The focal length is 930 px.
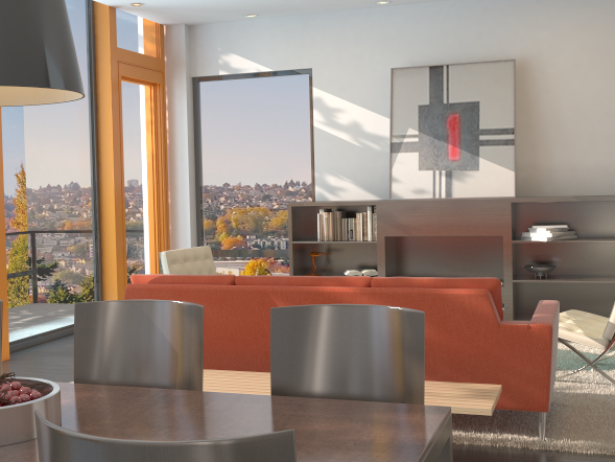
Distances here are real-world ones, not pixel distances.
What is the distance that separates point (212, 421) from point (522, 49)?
24.6 feet

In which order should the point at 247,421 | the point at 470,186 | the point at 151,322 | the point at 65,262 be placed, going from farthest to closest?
the point at 470,186, the point at 65,262, the point at 151,322, the point at 247,421

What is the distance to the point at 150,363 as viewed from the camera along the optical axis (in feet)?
10.2

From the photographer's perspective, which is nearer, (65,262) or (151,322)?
(151,322)

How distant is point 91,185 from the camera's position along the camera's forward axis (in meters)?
8.96

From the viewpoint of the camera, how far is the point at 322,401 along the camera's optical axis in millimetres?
2726

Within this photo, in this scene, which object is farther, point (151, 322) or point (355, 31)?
point (355, 31)

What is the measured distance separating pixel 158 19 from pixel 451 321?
20.2 ft

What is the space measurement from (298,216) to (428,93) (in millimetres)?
1792

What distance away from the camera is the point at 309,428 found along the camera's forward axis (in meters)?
2.44

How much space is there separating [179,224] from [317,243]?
6.07ft

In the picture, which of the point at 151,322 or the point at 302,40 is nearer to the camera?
the point at 151,322

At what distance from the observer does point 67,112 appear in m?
8.53

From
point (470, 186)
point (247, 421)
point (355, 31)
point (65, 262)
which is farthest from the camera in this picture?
point (355, 31)

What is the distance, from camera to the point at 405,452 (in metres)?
2.22

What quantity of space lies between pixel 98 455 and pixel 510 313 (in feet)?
25.2

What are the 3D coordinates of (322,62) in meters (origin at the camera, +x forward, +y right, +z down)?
(9.82, 0.15, -1.79)

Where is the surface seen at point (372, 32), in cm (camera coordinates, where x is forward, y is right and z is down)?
(965, 67, -205)

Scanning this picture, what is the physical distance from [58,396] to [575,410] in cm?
366

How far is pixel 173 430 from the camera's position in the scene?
2421 mm

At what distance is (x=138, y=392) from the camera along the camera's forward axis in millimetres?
2866

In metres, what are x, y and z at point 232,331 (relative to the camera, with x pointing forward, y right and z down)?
(5.10, -0.42, 0.56)

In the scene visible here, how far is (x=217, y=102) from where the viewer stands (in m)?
10.3
